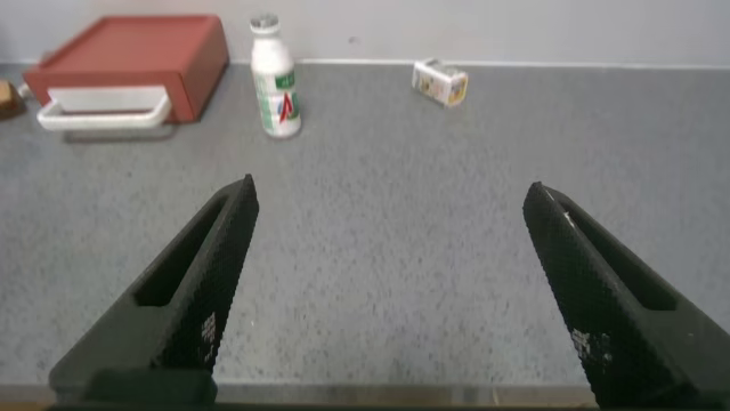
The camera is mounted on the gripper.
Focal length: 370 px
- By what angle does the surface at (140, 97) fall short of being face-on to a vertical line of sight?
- approximately 87 degrees
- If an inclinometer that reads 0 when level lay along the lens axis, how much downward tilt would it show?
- approximately 44 degrees
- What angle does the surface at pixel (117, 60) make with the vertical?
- approximately 85 degrees
